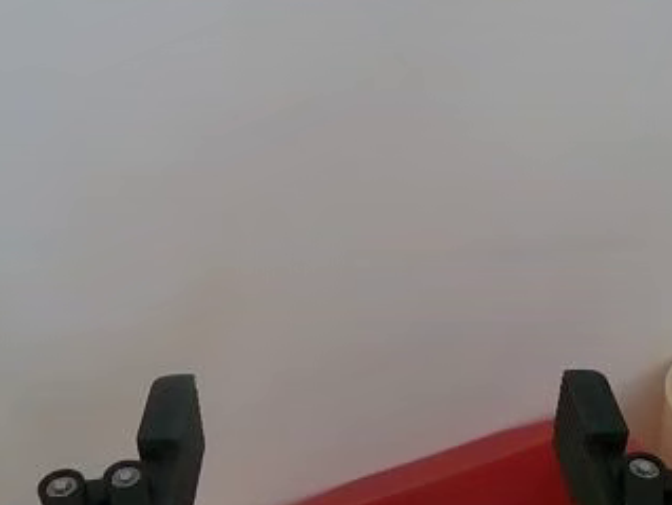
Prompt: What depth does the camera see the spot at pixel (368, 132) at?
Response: 30.0 cm

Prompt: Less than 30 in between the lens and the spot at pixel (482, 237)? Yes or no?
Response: yes

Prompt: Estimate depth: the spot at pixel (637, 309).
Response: 40.7 cm

